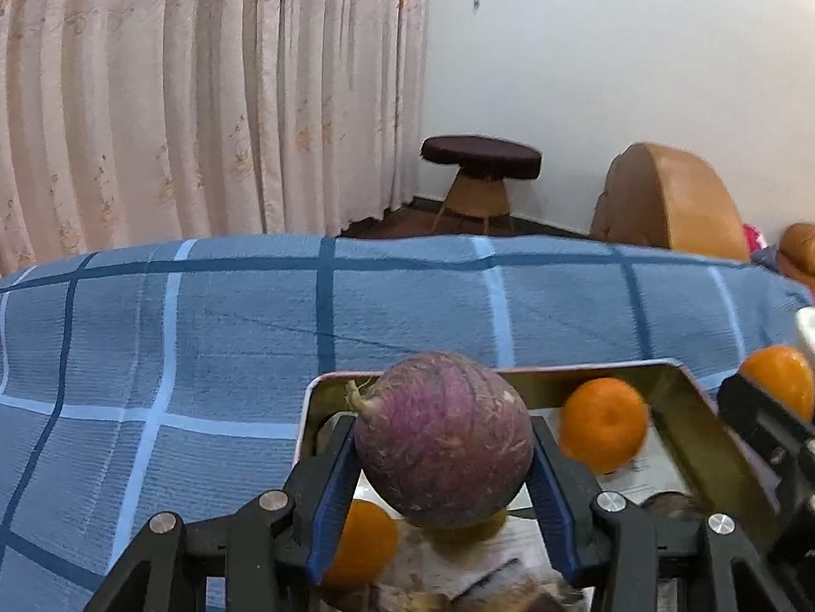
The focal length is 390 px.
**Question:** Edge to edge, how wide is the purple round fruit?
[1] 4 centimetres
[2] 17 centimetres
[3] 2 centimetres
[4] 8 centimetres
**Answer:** 1

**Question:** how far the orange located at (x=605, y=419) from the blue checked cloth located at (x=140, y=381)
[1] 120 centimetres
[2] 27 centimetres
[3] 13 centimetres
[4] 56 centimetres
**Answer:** 2

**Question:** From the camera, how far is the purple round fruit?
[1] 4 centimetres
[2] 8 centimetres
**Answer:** 2

